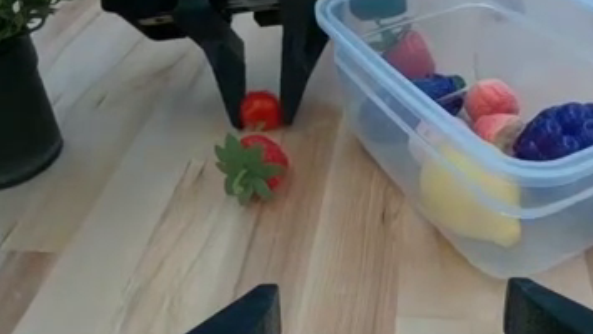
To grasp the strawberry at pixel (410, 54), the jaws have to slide right.
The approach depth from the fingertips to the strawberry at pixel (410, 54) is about 9.2 inches.
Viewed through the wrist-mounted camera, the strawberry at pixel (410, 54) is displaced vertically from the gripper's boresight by 1.3 inches up.
